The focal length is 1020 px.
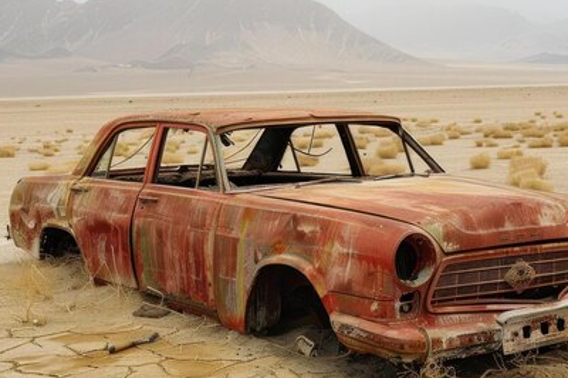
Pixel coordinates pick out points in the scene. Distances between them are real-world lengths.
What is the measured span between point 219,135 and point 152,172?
2.25 feet

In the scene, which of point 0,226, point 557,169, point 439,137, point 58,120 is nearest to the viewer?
point 0,226

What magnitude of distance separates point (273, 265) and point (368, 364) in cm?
79

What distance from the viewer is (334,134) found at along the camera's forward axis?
33.2m

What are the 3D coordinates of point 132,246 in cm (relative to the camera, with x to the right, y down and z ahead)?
(-100, 38, 683)

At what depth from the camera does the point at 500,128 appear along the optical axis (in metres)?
34.0

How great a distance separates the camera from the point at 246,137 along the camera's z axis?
3756 cm

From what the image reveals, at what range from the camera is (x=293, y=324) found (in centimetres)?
635

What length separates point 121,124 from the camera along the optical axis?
24.2 feet

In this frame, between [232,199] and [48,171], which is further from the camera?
[48,171]

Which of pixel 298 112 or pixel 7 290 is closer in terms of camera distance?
pixel 298 112

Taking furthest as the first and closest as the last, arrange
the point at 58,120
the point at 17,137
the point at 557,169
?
the point at 58,120 → the point at 17,137 → the point at 557,169

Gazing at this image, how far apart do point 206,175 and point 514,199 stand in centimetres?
281

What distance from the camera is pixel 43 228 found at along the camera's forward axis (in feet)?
26.2

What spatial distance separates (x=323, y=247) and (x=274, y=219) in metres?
0.44

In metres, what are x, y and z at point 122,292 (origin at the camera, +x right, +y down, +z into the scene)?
(-1.11, 0.71, 7.17)

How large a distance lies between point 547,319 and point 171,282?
241 cm

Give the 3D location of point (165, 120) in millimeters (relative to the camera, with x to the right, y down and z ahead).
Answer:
(-785, -457, 6814)

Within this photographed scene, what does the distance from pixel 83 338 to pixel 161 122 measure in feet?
4.89

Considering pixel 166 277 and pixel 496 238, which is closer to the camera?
pixel 496 238

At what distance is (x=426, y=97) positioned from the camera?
2986 inches

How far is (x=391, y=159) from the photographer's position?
24589mm

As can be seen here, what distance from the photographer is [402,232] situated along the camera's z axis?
495 centimetres
